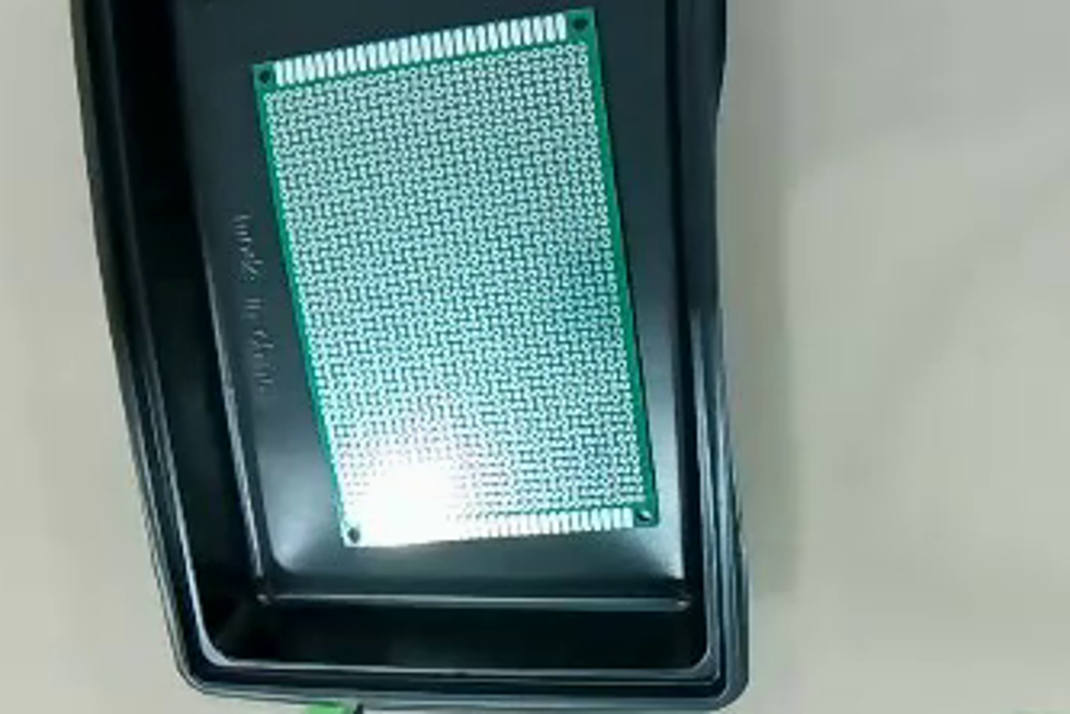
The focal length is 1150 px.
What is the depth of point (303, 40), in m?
0.24
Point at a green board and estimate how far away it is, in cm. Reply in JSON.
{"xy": [441, 162], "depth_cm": 24.9}
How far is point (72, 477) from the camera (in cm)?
28.8
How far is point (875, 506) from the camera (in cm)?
26.8
